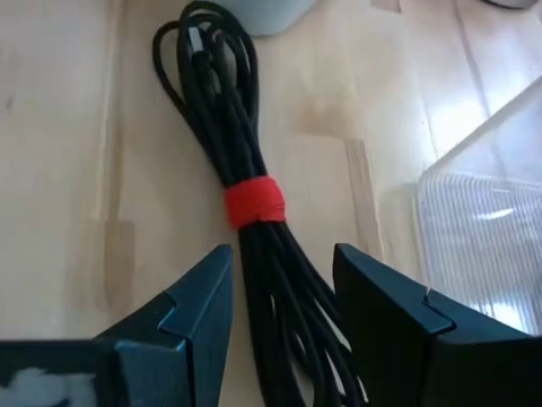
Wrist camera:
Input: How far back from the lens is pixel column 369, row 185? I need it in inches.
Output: about 7.2 in
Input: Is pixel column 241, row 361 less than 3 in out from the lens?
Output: no
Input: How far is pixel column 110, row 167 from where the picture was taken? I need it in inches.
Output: about 5.7 in
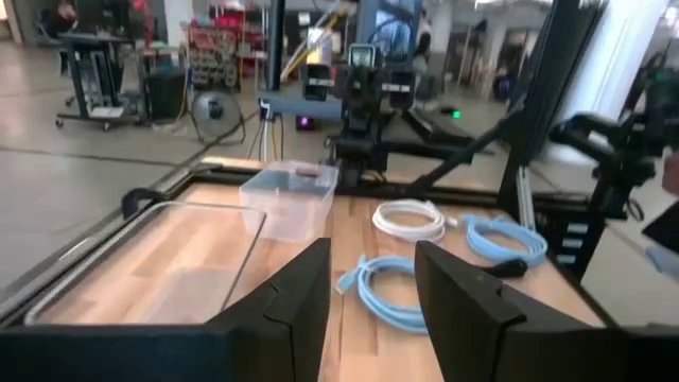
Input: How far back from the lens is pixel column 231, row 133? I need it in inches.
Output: about 120.0 in
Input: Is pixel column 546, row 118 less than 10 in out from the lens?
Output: no
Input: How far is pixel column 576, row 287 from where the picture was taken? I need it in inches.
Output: about 17.9 in
